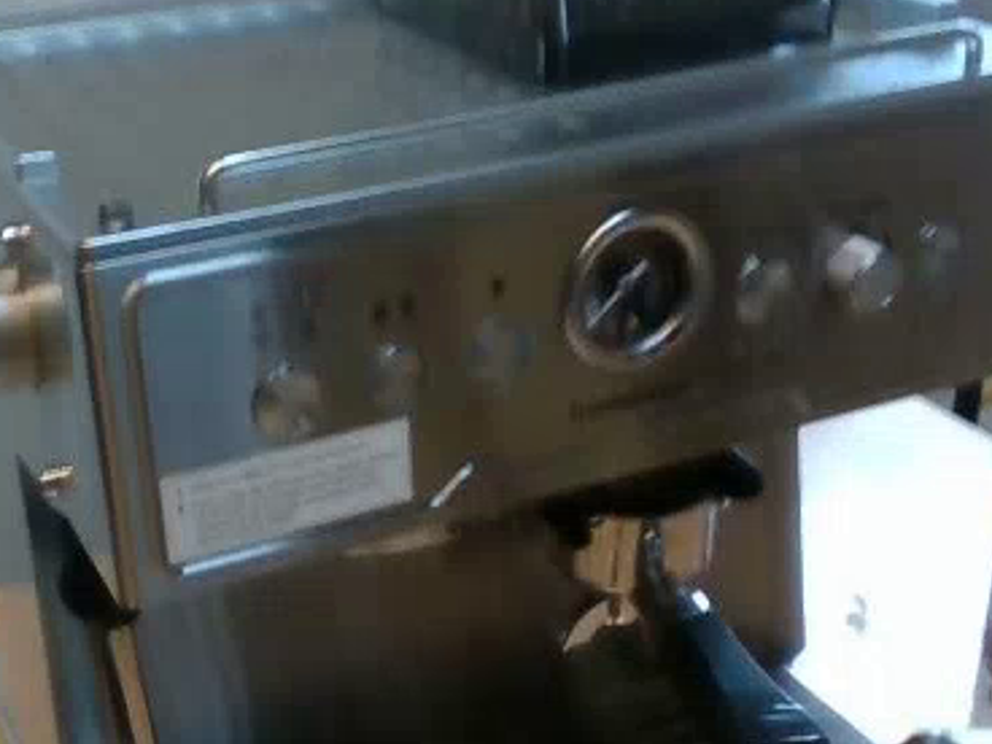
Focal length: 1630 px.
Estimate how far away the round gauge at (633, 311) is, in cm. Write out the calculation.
Physical span ~ 4.3 cm
Edges: (624, 368), (651, 214)
Span in pixels = sqrt((651 - 624)**2 + (368 - 214)**2) = 156 px
Distance = focal length * physical span / span in pixels = 1630 * 4.3 / 156 = 44.9 cm
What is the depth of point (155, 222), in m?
0.381
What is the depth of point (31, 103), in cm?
48.2
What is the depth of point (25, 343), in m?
0.448
